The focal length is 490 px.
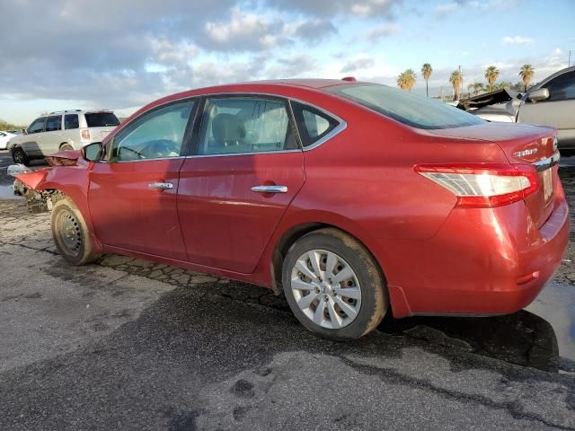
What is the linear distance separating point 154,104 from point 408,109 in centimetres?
209

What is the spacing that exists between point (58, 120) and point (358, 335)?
16.0 metres

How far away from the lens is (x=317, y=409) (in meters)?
2.43

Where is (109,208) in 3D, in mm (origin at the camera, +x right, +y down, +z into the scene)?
(-1577, -60, 4332)

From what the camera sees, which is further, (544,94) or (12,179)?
(12,179)

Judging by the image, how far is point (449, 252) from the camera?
101 inches

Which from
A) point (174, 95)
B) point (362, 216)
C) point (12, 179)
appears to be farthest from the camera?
point (12, 179)

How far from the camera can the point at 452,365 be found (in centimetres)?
275

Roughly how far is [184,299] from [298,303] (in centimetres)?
119

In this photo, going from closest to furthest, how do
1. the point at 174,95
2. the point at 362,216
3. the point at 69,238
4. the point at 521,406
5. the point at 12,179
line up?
1. the point at 521,406
2. the point at 362,216
3. the point at 174,95
4. the point at 69,238
5. the point at 12,179

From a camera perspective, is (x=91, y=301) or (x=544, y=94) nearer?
(x=91, y=301)

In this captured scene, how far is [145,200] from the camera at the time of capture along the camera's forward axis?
12.9ft

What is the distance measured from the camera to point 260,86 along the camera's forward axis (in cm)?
343

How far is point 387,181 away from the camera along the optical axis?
269 cm

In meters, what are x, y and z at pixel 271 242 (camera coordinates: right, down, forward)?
(-0.10, 0.18, 3.20)

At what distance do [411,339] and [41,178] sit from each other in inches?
163

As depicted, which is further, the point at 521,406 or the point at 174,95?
the point at 174,95

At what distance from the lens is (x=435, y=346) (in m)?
2.98

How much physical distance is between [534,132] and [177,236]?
2.55m

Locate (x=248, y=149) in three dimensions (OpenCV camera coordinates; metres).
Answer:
(-0.27, -0.45, 3.34)

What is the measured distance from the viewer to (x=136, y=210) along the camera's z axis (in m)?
4.05

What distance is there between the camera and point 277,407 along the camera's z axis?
2461 millimetres

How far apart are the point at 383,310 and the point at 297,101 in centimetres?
142
